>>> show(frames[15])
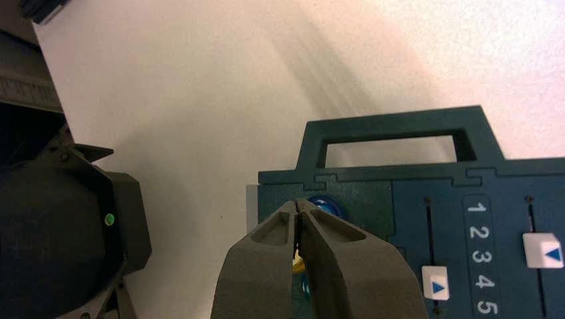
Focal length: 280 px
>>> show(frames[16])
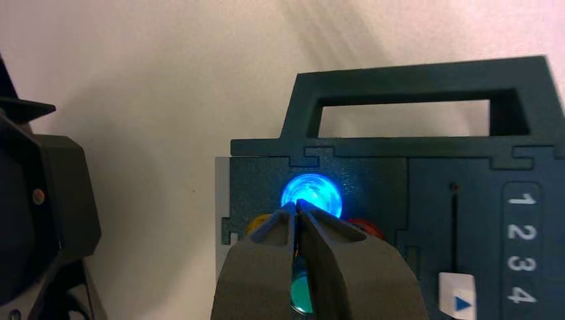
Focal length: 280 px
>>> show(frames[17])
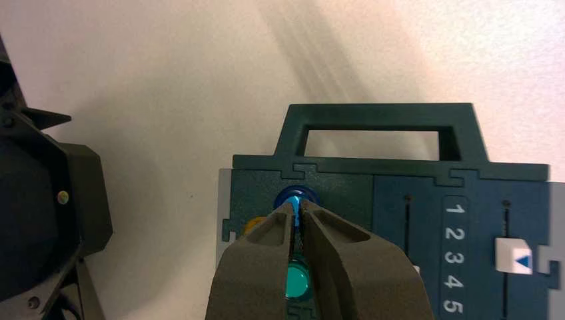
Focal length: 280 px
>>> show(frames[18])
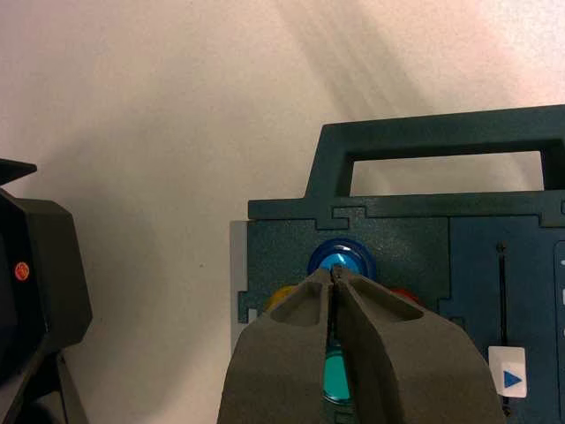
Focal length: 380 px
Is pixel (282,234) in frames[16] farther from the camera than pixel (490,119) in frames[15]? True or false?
False.
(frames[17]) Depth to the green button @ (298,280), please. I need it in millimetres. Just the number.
187
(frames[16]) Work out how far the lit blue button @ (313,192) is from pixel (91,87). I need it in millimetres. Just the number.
295
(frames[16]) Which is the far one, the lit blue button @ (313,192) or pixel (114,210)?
pixel (114,210)
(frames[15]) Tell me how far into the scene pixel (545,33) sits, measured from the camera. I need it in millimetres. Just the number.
253
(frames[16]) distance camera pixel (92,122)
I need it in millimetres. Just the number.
312
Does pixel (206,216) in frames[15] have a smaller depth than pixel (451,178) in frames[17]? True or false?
False.
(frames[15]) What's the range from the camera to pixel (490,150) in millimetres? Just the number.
180
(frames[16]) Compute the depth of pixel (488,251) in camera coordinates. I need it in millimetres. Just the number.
136
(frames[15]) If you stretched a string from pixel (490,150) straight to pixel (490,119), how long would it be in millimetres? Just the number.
103
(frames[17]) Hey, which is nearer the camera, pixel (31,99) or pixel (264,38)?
pixel (264,38)
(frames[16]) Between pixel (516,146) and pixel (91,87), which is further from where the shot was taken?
pixel (91,87)
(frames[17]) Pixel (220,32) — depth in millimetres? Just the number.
308
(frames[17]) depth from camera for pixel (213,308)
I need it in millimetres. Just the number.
69
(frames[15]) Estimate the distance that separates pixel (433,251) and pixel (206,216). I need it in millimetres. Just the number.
242
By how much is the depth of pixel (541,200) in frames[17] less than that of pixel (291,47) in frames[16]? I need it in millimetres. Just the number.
85
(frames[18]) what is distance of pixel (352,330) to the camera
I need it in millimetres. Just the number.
109
